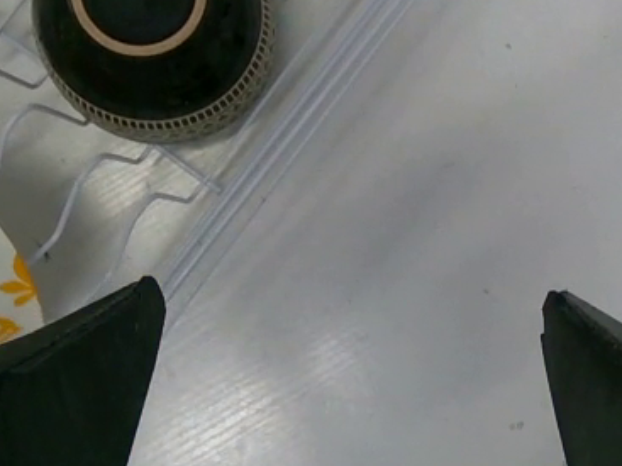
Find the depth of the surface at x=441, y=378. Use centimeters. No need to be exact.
Roughly 38 cm

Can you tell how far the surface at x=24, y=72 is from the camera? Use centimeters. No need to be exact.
Roughly 35 cm

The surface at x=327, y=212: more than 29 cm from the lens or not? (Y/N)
Y

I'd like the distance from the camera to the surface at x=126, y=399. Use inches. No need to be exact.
Roughly 5 in

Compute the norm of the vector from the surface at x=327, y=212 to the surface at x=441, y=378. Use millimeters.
Roughly 117 mm

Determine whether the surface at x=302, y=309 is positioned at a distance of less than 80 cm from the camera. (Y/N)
Y

